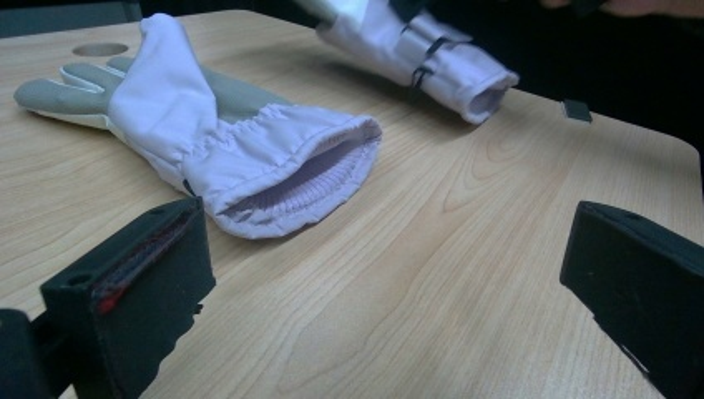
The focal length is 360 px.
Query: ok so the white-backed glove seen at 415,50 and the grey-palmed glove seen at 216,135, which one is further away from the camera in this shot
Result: the white-backed glove
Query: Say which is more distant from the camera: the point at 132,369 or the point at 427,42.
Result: the point at 427,42
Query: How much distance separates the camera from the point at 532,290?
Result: ~17 centimeters
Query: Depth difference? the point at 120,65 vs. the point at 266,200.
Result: ~11 centimeters
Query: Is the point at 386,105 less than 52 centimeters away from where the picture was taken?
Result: yes
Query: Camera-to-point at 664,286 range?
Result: ~7 centimeters
